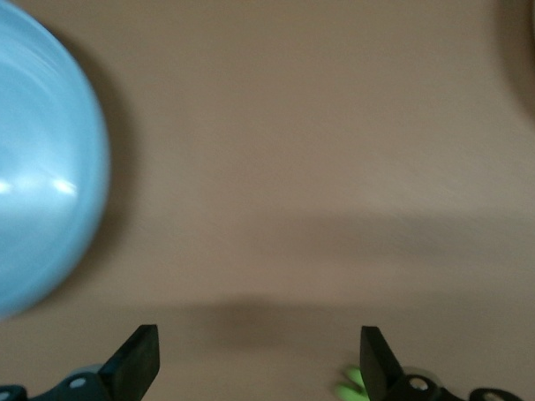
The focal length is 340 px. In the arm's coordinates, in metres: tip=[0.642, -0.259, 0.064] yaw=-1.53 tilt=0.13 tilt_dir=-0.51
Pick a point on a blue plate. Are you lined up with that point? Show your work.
Blue plate: at (41, 177)
Going straight down, the gripper lands at: (259, 309)
Gap right in the picture ≈ -0.137 m
Gap up in the picture ≈ 0.092 m
Picture right, in the arm's axes = (cos(yaw), sin(yaw)) = (cos(-1.53), sin(-1.53)) = (0.041, -0.999)
Picture up, in the arm's axes = (-sin(yaw), cos(yaw)) = (0.999, 0.041)
Move = gap right × picture right + gap up × picture up = -0.137 × (0.041, -0.999) + 0.092 × (0.999, 0.041) = (0.086, 0.141) m
Target = tip + move = (0.642, -0.259) + (0.086, 0.141) = (0.728, -0.118) m
Length of the move = √(0.086² + 0.141²) = 0.165 m
Lined up (within 0.02 m)? 0.165 ≥ 0.02, so no
